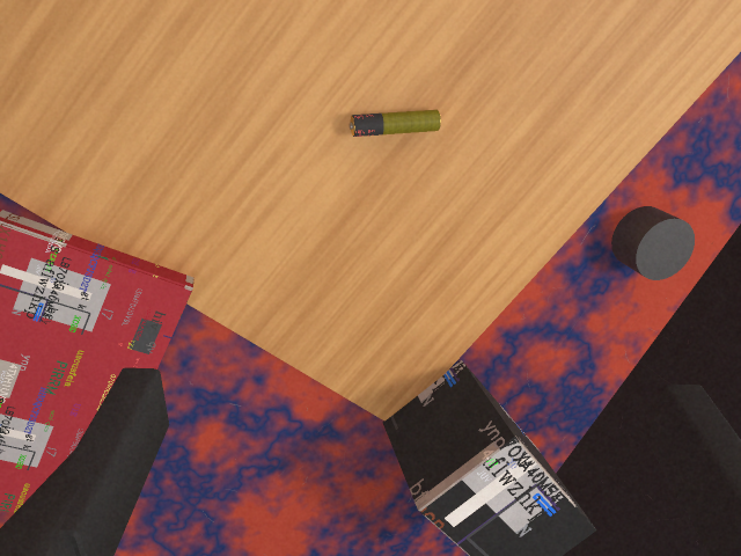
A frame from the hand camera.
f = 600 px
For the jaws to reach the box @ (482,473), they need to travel 1.9 inches right, 6.3 inches down and 5.2 inches forward.
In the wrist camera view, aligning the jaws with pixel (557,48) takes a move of 3.4 inches right and 1.3 inches up.
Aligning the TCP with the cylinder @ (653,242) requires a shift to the right.
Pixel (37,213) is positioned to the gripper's left.
